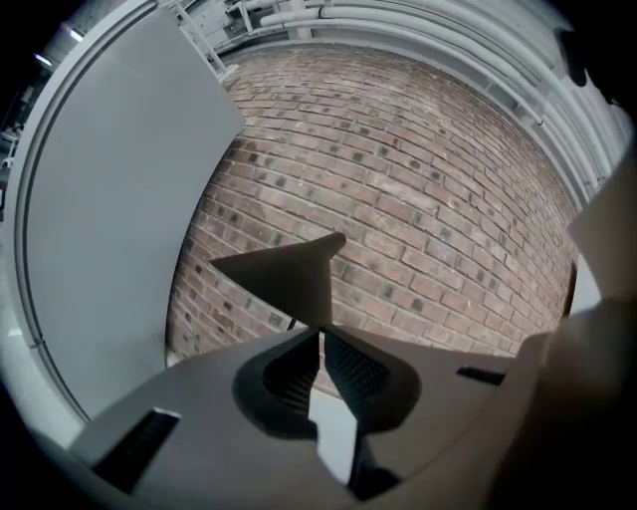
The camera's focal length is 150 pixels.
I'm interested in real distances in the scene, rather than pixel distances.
**Question:** how far is it pixel column 453, row 204 to pixel column 430, row 202
**Answer:** 90 millimetres.

**Question:** Along the viewing direction, how far away is pixel column 319, row 377?
**Answer:** 405 millimetres.

**Question:** What distance separates pixel column 390, row 159 from pixel column 319, row 377?
**Answer:** 735 millimetres.

**Question:** how far away is pixel column 274, row 190 from pixel column 347, row 210
**Answer:** 242 millimetres.

**Question:** how far away is pixel column 299, row 238 from the camera in this shot
**Answer:** 433 millimetres.

**Question:** Please tell me the depth of pixel column 347, row 210 as seen from the camera.
**Answer:** 420 millimetres.

